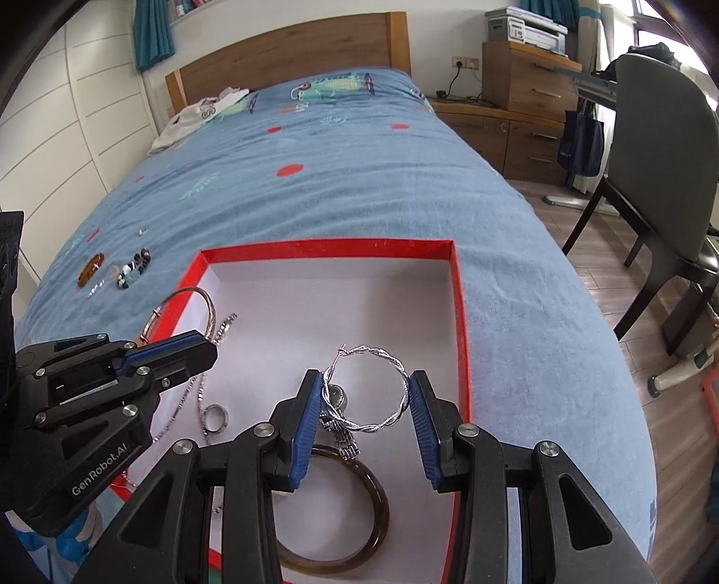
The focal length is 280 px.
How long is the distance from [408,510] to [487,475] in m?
0.08

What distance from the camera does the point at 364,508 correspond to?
116mm

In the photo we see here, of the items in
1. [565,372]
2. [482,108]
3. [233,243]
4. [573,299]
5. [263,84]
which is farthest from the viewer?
[263,84]

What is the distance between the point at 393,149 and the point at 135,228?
48.1 cm

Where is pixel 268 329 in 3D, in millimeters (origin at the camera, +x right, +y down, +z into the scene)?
(-72, 17, 194)

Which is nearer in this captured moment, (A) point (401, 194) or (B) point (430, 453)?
(B) point (430, 453)

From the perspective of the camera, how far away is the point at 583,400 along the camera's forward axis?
12.9 cm

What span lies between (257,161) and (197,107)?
3.794 feet

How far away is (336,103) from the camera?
0.80 metres

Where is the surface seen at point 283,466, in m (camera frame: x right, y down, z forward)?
(-0.024, 0.046, 0.067)

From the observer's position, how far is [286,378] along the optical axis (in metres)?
0.17

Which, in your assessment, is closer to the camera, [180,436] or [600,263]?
[180,436]

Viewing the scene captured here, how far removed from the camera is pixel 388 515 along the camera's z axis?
10.8 centimetres

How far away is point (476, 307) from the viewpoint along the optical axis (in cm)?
18.3

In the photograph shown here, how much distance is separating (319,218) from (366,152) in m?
0.21

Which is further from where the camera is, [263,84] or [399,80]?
[263,84]

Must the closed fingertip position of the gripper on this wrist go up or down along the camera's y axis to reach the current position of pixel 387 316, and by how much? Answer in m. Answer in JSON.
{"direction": "up", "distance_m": 0.030}

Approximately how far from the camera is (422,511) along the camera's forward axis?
110 millimetres

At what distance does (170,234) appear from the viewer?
12.21 inches

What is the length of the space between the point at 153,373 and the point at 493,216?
1.022 feet

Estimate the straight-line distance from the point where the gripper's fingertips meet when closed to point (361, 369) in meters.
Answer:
0.04

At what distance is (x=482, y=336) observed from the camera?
168 mm

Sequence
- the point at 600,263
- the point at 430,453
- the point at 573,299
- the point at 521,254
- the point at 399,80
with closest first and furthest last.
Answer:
the point at 430,453 < the point at 573,299 < the point at 521,254 < the point at 600,263 < the point at 399,80

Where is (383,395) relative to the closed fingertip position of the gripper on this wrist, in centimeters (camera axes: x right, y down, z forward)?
(0.9, 1.5, 2.4)

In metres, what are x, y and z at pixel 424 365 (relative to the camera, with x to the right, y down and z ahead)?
(0.034, 0.035, 0.159)

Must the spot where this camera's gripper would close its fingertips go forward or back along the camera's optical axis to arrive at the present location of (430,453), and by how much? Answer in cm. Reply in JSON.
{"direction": "back", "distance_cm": 5.4}

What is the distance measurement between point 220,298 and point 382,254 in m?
0.15
